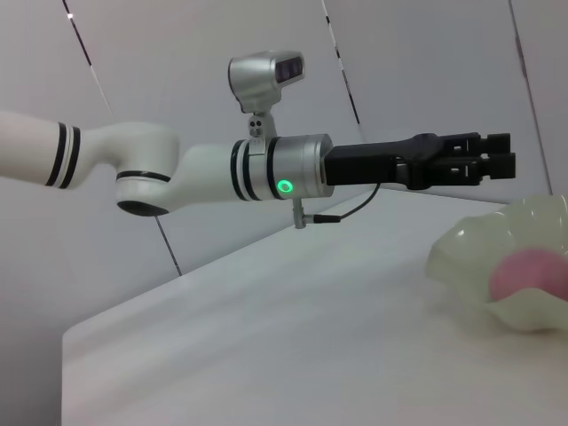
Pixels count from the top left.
depth reading for the peach seen at (528, 274): 43.3 cm
distance from camera to the plate seen at (461, 257): 52.9 cm
distance camera to the spot at (172, 224): 91.2 cm
